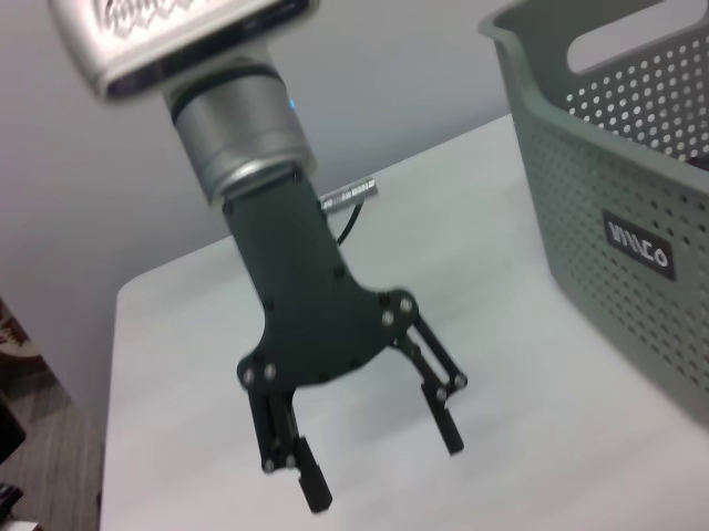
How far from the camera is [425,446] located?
408 millimetres

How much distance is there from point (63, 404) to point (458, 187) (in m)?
1.81

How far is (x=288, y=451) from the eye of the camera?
0.31 meters

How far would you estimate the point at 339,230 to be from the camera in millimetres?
697

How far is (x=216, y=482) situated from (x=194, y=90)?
0.27 m

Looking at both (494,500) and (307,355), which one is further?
(494,500)

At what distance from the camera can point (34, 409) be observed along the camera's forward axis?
2127 mm

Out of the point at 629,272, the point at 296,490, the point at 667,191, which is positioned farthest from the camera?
the point at 296,490

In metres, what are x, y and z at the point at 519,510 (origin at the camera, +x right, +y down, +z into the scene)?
(0.081, 0.125, 0.350)

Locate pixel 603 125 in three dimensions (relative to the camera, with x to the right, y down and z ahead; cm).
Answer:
(17.7, -10.5, 49.6)

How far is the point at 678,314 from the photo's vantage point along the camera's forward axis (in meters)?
0.33

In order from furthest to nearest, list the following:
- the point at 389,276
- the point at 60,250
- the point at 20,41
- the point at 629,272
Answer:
the point at 60,250 > the point at 20,41 > the point at 389,276 > the point at 629,272

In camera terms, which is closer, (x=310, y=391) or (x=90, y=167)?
(x=310, y=391)

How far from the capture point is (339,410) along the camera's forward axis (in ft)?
1.51

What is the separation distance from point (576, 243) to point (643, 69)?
0.542ft

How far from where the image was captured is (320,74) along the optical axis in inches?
31.12

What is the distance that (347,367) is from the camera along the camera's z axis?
0.994 feet

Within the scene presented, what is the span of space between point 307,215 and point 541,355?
0.22 m

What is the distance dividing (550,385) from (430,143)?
1.637 feet

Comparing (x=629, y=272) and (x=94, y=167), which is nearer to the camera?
(x=629, y=272)

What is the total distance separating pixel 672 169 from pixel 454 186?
0.43 m

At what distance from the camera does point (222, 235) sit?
85.2cm

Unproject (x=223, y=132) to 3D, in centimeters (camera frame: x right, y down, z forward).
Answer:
(-6.1, -6.0, 29.5)
